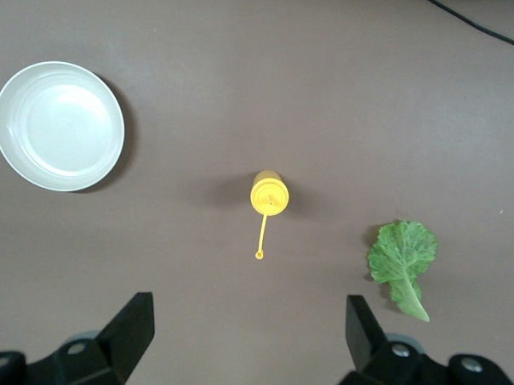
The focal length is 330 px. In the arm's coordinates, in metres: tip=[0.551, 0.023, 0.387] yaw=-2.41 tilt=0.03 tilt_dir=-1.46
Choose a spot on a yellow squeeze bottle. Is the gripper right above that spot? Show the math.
Yellow squeeze bottle: pixel (268, 192)
Spot straight below the gripper: (260, 212)
Error right in the image ≈ 0.009 m
Error up in the image ≈ 0.025 m
Image right, in the arm's axes = (cos(yaw), sin(yaw)) = (cos(-2.41), sin(-2.41)) = (-0.744, -0.668)
Image up, in the arm's axes = (-sin(yaw), cos(yaw)) = (0.668, -0.744)
Move = error right × image right + error up × image up = 0.009 × (-0.744, -0.668) + 0.025 × (0.668, -0.744) = (0.010, -0.025) m
Target = tip + move = (0.551, 0.023) + (0.010, -0.025) = (0.561, -0.002) m
Length of the move = √(0.010² + (-0.025)²) = 0.027 m
Lined up (within 0.02 m)? 0.027 ≥ 0.02, so no
